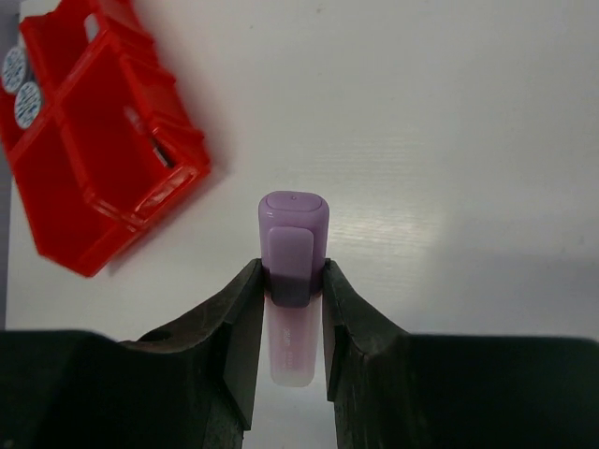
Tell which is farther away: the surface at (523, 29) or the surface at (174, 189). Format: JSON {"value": "surface at (174, 189)"}
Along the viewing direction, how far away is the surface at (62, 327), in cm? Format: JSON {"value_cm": 54.2}
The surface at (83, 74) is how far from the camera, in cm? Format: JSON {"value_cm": 40.7}
